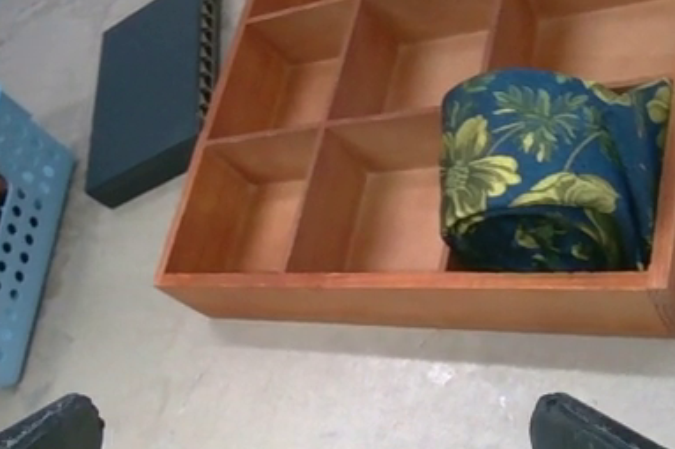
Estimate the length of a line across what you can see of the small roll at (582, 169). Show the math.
Actual span ~ 7.8 cm
Endpoints: (441, 169), (660, 169)
Apparent span = 660 - 441 = 219 px
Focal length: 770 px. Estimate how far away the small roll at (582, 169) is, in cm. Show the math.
Distance = focal length * actual span / apparent span = 770 * 7.8 / 219 = 27.4 cm
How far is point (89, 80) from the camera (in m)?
0.636
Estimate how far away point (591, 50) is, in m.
0.367
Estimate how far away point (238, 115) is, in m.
0.452
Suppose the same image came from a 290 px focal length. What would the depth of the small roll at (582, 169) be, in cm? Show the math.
Distance = focal length * actual span / apparent span = 290 * 7.8 / 219 = 10.3 cm
